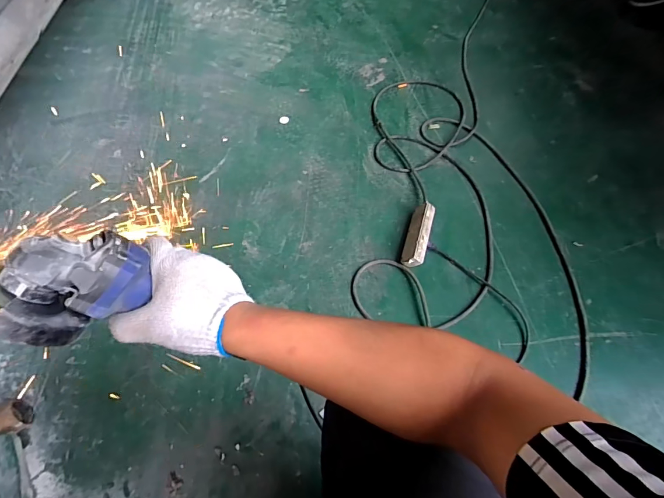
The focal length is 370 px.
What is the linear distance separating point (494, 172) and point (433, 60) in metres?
0.540

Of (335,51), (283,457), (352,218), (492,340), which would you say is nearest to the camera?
(283,457)

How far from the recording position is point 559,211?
0.996 meters

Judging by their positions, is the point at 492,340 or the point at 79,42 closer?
the point at 492,340

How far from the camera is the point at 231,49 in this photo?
136.5 centimetres

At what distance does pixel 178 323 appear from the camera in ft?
1.113

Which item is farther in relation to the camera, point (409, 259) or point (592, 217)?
point (592, 217)

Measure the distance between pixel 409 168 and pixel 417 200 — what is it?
0.388 ft

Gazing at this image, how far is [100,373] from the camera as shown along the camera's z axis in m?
0.800

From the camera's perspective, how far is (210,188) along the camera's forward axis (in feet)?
3.408

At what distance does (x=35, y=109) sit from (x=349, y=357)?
1.442 m

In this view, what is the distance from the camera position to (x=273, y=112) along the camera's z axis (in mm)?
1200

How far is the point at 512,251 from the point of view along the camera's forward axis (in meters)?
0.955

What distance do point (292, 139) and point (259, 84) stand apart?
28.6 centimetres

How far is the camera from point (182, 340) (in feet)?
1.124

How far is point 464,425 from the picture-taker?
0.300 m

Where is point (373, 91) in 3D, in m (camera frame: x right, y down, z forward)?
(0.141, -0.533, 1.246)

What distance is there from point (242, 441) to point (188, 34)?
1450mm

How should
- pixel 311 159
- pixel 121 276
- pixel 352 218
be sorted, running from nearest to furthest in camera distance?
1. pixel 121 276
2. pixel 352 218
3. pixel 311 159

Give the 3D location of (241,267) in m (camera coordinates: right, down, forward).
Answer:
(-0.230, 0.048, 0.934)

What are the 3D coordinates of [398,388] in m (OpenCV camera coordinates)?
(0.056, 0.118, 0.312)

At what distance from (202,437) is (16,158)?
1.030 metres

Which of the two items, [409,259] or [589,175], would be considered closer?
[409,259]
